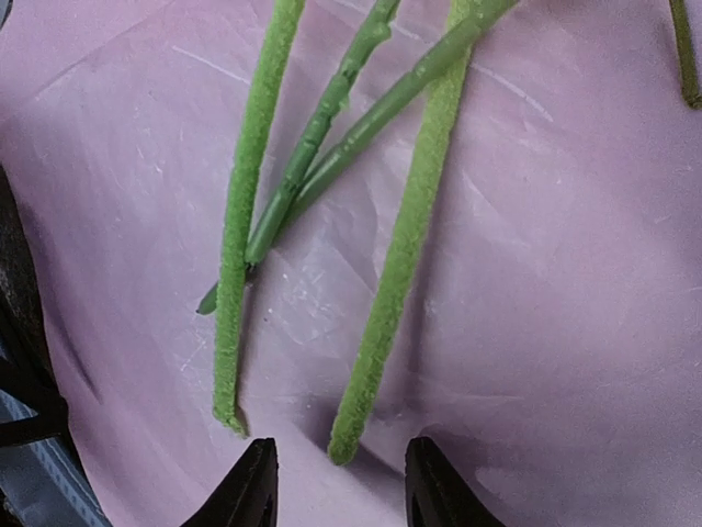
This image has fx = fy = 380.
| estimated depth of point (296, 495) | 110 mm |
| estimated depth of point (384, 301) | 84 mm |
| estimated depth of point (522, 260) | 76 mm |
